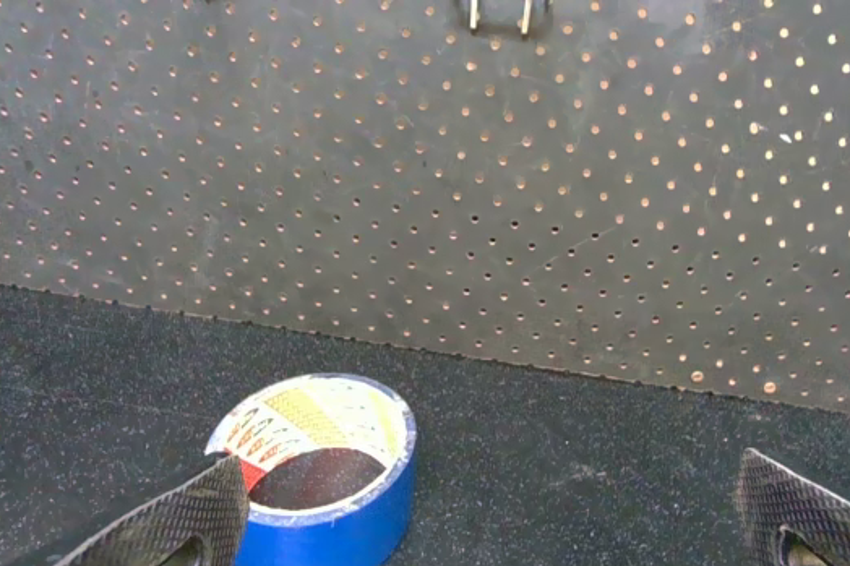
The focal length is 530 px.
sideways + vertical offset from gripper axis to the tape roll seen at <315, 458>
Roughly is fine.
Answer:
Left 4 in / down 6 in.
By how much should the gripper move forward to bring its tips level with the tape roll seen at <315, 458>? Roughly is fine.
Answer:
5 in.
